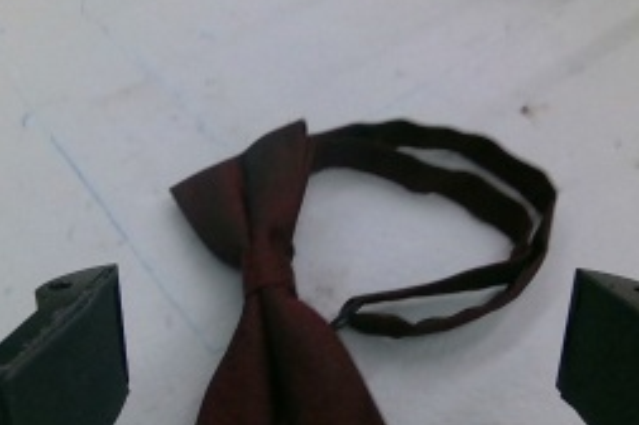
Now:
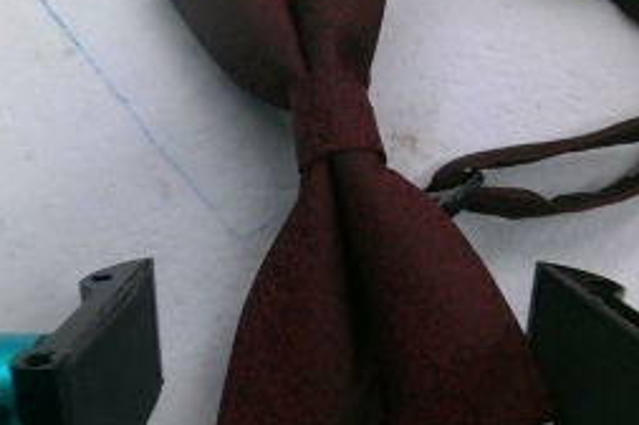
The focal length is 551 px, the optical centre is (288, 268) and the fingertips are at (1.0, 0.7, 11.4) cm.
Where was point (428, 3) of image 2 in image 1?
[343, 211]
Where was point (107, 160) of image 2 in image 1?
[134, 304]
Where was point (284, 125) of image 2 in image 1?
[240, 278]
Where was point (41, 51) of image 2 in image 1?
[104, 243]
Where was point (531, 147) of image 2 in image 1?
[404, 290]
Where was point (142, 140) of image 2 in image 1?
[158, 292]
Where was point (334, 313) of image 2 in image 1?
[260, 385]
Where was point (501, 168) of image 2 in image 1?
[380, 301]
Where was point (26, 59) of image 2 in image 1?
[94, 247]
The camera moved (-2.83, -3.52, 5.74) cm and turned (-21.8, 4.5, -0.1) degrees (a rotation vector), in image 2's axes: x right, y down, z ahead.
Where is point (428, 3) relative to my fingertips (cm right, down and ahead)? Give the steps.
Match in image 1: (343, 211)
Lens distortion: small
Without the rotation = (343, 211) rotated by (21.8, -4.5, 0.1) degrees = (303, -20)
Shift in x = 303 − 428 = -125 px
Pixels from centre = 303 − 288 = 15 px
Depth = (focal length × move right − pixels from centre × move ahead) / shift = (551 × (-2.83) − 15 × 5.74) / (-125) = (-1559.33 − 86.1) / (-125) = -1645.43 / (-125) = 13.2 cm
Right of the camera = (x − centre x) × depth / focal length = (428 − 288) × 13.2 / 551 = 3.4 cm
Down from the camera = (y − centre y) × depth / focal length = (3 − 268) × 13.2 / 551 = -6.3 cm
Offset = (right, down, depth) − fingertips = (3.4, -6.3, 13.2) − (1.0, 0.7, 11.4) = (2.4, -7.0, 1.8) cm
Between the fingers? no
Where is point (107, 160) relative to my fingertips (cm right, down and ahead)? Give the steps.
Match in image 1: (134, 304)
Lens distortion: small
Without the rotation = (134, 304) rotated by (21.8, -4.5, 0.1) degrees = (77, 86)
Shift in y = 86 − 160 = -74 px
Pixels from centre = 86 − 268 = -182 px
Depth = (focal length × move down − pixels from centre × move ahead) / shift = (551 × (-3.52) − (-182) × 5.74) / (-74) = (-1939.52 − (-1044.68)) / (-74) = -894.84 / (-74) = 12.1 cm
Right of the camera = (x − centre x) × depth / focal length = (107 − 288) × 12.1 / 551 = -4.0 cm
Down from the camera = (y − centre y) × depth / focal length = (160 − 268) × 12.1 / 551 = -2.4 cm
Offset = (right, down, depth) − fingertips = (-4.0, -2.4, 12.1) − (1.0, 0.7, 11.4) = (-5.0, -3.1, 0.7) cm
Between the fingers? no
